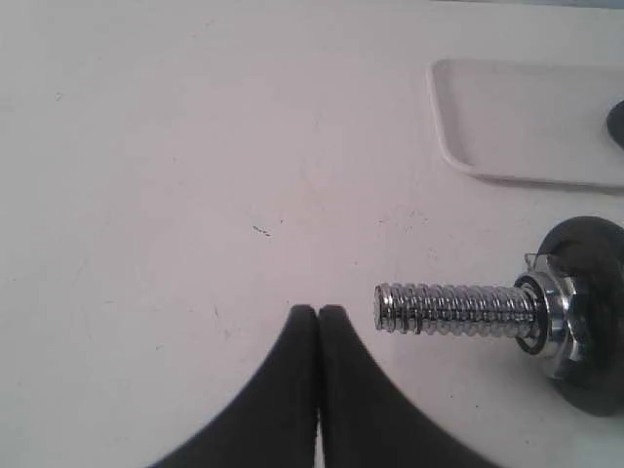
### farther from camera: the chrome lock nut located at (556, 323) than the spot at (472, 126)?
no

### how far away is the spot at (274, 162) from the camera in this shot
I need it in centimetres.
37.0 centimetres

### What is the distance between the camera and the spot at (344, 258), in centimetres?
29.8 centimetres

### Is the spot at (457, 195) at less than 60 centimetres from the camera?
yes

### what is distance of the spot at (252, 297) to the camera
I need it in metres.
0.272 metres

